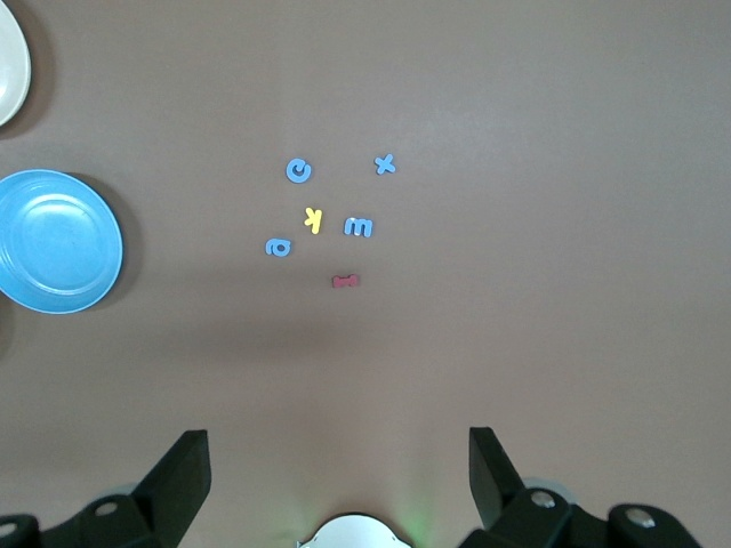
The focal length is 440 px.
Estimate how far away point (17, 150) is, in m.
0.596
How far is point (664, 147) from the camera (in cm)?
59.7
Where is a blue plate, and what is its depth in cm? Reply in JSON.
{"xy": [59, 231], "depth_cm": 61.1}
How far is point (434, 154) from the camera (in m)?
0.599
